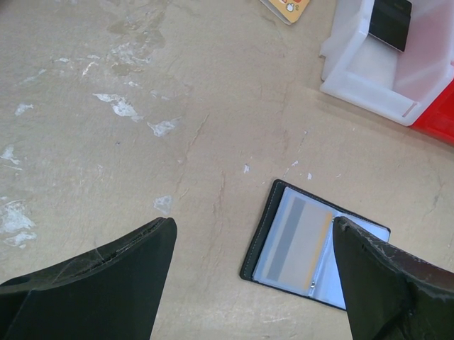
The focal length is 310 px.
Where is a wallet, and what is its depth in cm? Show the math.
Pixel: (289, 265)
Opposite edges: (299, 295), (333, 204)
Size in the image = sqrt((333 - 299)**2 + (295 - 204)**2) = 97 px
True size ~ 10.2 cm
Distance from the camera = focal length * true size / size in the image = 310 * 10.2 / 97 = 32.6 cm
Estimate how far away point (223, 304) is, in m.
0.288
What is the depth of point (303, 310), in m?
0.317
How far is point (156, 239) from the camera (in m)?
0.121
